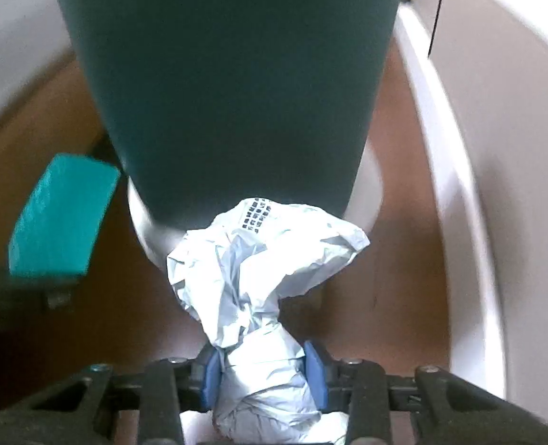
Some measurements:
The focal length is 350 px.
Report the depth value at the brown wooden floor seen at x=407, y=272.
I'd say 0.480 m.
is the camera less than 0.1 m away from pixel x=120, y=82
no
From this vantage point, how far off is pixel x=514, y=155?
Its depth is about 0.302 m.
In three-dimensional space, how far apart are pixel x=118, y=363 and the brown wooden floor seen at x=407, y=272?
Roughly 0.416 m.
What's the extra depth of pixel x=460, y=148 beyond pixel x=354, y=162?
Pixel x=460, y=148 is 0.205 m farther back.
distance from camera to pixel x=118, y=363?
It's about 0.399 m away.
